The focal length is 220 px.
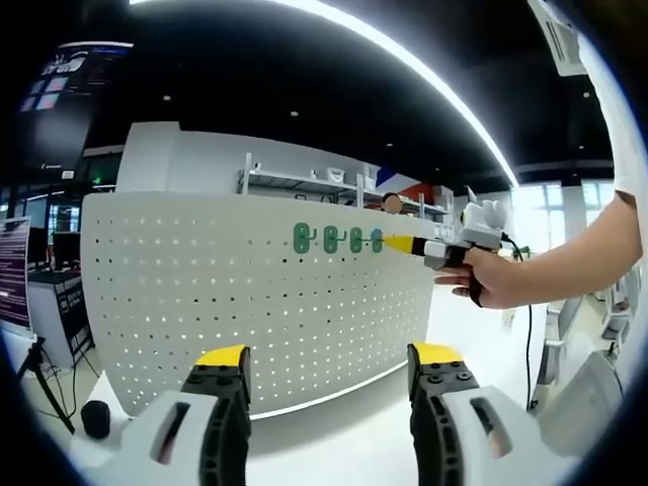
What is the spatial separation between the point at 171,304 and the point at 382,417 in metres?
0.387

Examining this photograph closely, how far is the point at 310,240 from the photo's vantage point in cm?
32.3

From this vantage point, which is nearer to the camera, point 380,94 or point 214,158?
point 380,94

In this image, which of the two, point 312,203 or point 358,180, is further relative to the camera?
point 358,180

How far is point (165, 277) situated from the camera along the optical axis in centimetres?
21.6

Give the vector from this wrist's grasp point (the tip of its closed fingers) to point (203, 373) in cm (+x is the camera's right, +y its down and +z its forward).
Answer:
(-5.0, 0.3, -5.6)

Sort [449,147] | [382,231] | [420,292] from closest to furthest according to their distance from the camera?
[382,231], [420,292], [449,147]

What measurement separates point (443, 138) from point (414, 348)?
12.142 feet

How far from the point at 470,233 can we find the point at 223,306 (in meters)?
0.361

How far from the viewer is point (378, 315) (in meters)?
0.406

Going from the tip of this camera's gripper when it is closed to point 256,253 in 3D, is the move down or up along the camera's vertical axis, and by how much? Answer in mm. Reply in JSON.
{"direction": "up", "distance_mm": 41}

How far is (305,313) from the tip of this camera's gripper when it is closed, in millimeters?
207

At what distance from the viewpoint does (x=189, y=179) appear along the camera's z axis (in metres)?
2.209

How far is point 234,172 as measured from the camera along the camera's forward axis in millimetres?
2523

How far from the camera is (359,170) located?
11.741 feet

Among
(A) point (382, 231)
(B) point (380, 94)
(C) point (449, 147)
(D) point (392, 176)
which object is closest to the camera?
(A) point (382, 231)

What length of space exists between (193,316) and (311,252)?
0.196 metres

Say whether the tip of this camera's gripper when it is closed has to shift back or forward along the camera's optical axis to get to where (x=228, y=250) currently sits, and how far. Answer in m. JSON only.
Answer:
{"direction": "forward", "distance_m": 0.137}

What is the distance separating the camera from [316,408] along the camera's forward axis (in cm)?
31.9

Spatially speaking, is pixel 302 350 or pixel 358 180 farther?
pixel 358 180

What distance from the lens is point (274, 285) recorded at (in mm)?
296

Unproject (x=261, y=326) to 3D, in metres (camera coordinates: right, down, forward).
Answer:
(-0.095, 0.115, 0.286)

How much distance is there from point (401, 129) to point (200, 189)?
2.879m

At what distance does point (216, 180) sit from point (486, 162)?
16.081 feet

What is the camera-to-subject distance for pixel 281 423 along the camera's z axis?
26.9cm

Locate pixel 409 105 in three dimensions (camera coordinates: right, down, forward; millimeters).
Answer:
(1046, -1787, 2138)

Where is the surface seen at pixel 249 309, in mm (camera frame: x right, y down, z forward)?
(-108, 87, 277)
